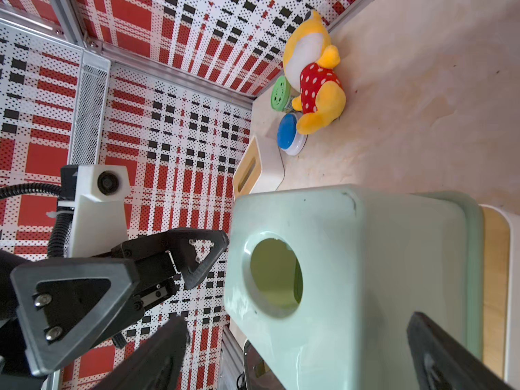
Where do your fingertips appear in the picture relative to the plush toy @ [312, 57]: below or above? Below.
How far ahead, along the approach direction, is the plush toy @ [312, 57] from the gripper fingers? Approx. 0.386 m.
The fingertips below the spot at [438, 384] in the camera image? No.
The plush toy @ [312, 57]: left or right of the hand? Right.
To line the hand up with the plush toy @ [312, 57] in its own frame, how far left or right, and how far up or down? 0.029 m right and 0.118 m up.
